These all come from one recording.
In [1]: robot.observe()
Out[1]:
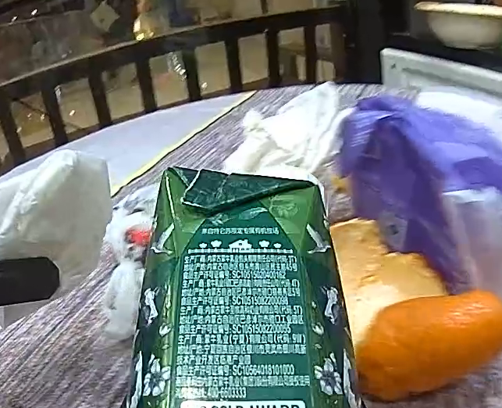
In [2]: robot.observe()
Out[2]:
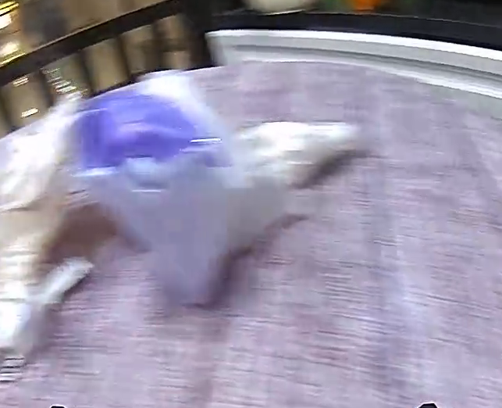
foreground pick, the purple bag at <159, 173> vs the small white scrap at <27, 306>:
the purple bag
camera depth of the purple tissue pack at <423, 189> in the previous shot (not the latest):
21.3 cm
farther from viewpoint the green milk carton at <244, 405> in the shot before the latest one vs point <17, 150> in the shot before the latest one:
point <17, 150> in the shot before the latest one
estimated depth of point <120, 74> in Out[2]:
153.3 cm
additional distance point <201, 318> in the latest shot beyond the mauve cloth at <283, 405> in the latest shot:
5.8 cm
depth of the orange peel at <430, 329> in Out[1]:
16.6 cm
